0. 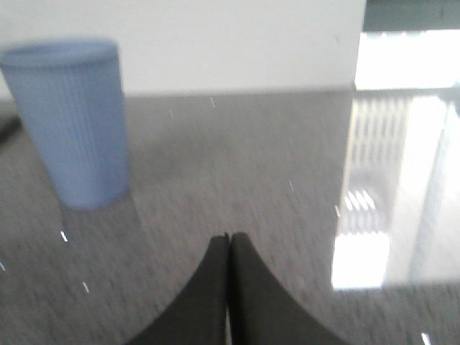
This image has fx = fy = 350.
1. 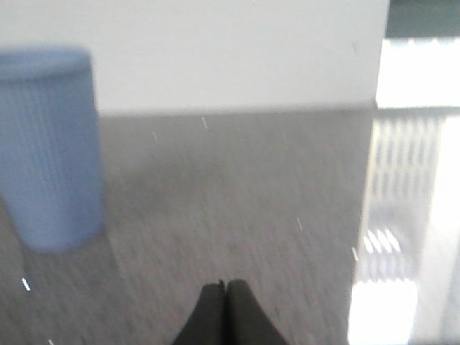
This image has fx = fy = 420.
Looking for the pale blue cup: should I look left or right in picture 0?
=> Left
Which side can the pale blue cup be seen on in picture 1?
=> Left
